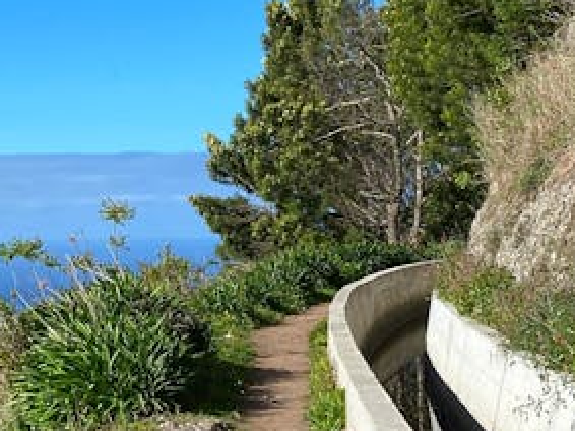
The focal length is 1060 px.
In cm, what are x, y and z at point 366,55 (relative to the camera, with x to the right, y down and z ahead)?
(301, -615, 4128)

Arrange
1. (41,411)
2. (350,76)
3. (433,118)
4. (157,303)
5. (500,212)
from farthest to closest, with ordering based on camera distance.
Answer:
(350,76) → (433,118) → (500,212) → (157,303) → (41,411)

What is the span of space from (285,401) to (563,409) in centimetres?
453

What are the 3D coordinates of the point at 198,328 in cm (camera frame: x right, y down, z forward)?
(-125, 156, 1480)

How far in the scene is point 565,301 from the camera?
12005mm

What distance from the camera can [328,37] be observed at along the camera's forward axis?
135ft

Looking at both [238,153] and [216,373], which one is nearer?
[216,373]

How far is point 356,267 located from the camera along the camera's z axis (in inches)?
1185

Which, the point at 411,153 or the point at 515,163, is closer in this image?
the point at 515,163

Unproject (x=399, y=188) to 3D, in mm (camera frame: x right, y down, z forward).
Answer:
(4275, -1097, 42196)

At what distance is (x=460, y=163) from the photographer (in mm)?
33865

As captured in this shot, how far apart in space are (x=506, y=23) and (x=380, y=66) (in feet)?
51.0

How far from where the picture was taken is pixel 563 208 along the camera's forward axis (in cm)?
1439

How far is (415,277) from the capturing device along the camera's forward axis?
2692 centimetres

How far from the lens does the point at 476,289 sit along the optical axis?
1624cm

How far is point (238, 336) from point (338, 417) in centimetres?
683

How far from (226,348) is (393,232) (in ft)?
82.1

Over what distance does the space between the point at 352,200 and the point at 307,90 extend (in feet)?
16.4

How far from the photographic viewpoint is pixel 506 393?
1257 cm

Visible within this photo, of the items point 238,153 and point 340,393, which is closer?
point 340,393

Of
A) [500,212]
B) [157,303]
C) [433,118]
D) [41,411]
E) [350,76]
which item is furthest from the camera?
[350,76]

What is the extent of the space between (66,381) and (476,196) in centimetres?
3065

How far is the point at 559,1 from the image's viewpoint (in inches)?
897
